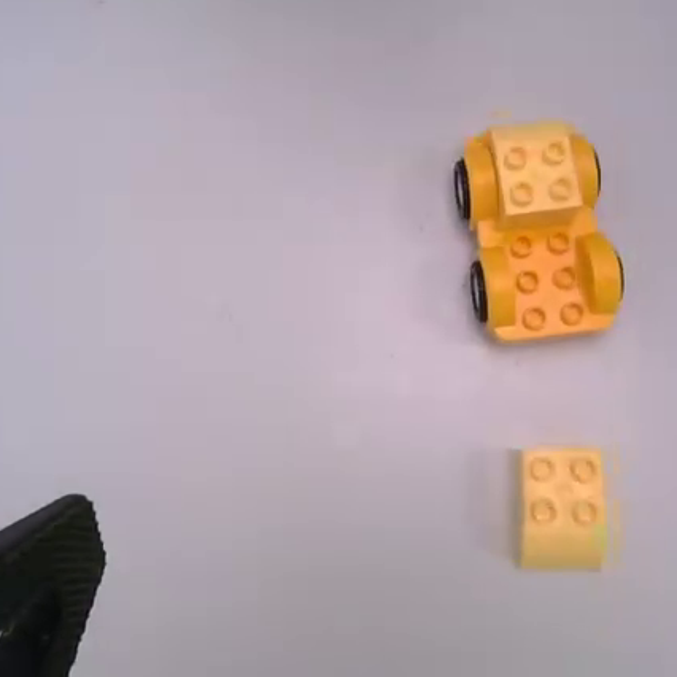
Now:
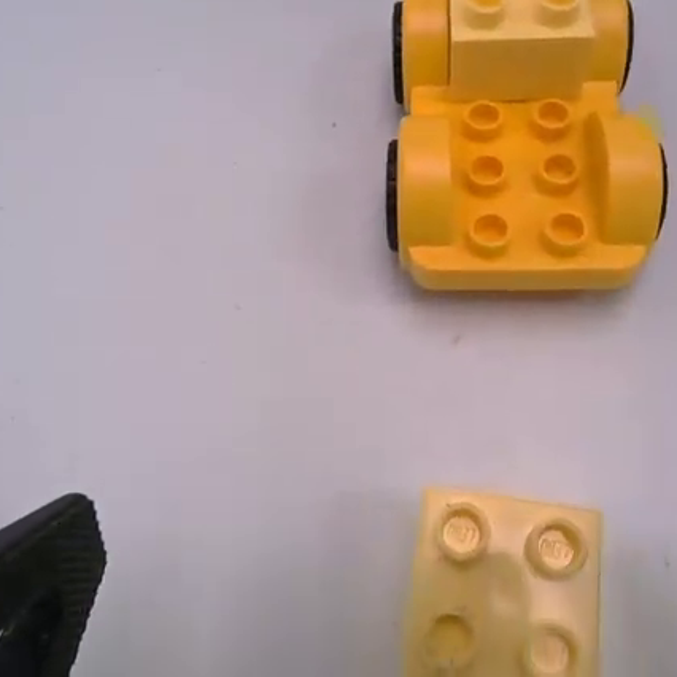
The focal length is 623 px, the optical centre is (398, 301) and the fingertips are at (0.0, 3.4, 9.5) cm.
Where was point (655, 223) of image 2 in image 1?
[617, 301]
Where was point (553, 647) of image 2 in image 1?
[587, 509]
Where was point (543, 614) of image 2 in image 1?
[581, 496]
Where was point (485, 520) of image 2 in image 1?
[552, 463]
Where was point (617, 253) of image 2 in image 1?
[600, 319]
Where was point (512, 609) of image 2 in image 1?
[568, 497]
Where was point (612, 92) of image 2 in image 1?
[591, 214]
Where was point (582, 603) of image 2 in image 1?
[597, 490]
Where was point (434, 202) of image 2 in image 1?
[505, 302]
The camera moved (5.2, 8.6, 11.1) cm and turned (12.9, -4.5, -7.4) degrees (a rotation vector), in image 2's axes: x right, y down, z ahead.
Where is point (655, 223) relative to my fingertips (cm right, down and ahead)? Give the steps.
In image 1: (617, 301)
Lens distortion: small
Corrected for the turn = (617, 301) rotated by (-12.9, 4.5, 7.4) degrees = (670, 480)
Disparity in y = 480 - 223 = 257 px
Pixels from centre = 480 - 301 = 179 px
Depth = (focal length * move down - pixels from centre * move ahead) / disparity = (623 * 8.6 - 179 * 11.1) / 257 = (5357.8 - 1986.9) / 257 = 3370.9 / 257 = 13.1 cm
Right of the camera = (x - centre x) * depth / focal length = (655 - 398) * 13.1 / 623 = 5.4 cm
Down from the camera = (y - centre y) * depth / focal length = (223 - 301) * 13.1 / 623 = -1.6 cm
Offset = (right, down, depth) - fingertips = (5.4, -1.6, 13.1) - (0.0, 3.4, 9.5) = (5.4, -5.0, 3.6) cm
Between the fingers? no
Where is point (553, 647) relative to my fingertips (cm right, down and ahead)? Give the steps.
In image 1: (587, 509)
Lens distortion: small
Corrected for the turn = (587, 509) rotated by (-12.9, 4.5, 7.4) degrees = (625, 720)
Disparity in y = 720 - 647 = 73 px
Pixels from centre = 720 - 301 = 419 px
Depth = (focal length * move down - pixels from centre * move ahead) / disparity = (623 * 8.6 - 419 * 11.1) / 73 = (5357.8 - 4650.9) / 73 = 706.9 / 73 = 9.7 cm
Right of the camera = (x - centre x) * depth / focal length = (553 - 398) * 9.7 / 623 = 2.4 cm
Down from the camera = (y - centre y) * depth / focal length = (647 - 301) * 9.7 / 623 = 5.4 cm
Offset = (right, down, depth) - fingertips = (2.4, 5.4, 9.7) - (0.0, 3.4, 9.5) = (2.4, 2.0, 0.2) cm
Between the fingers? no
